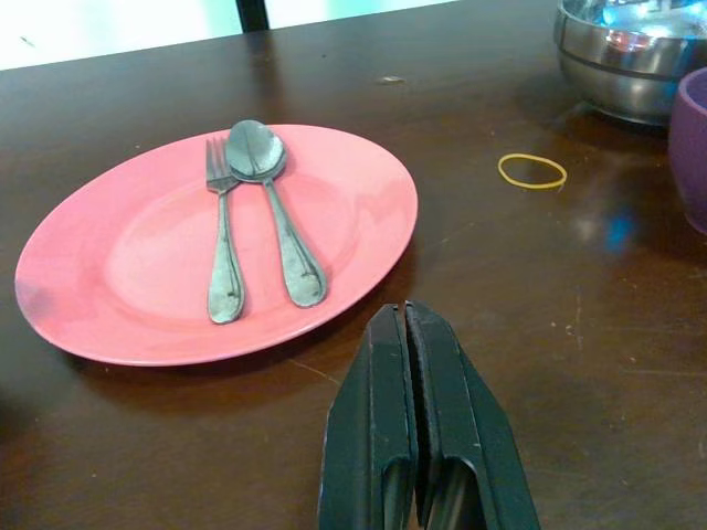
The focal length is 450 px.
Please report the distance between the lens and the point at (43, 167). 14.4 inches from the camera.
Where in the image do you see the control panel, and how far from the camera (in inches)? I can't find the control panel in this picture.
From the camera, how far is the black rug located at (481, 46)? I can't answer that: there isn't a black rug in the photo.
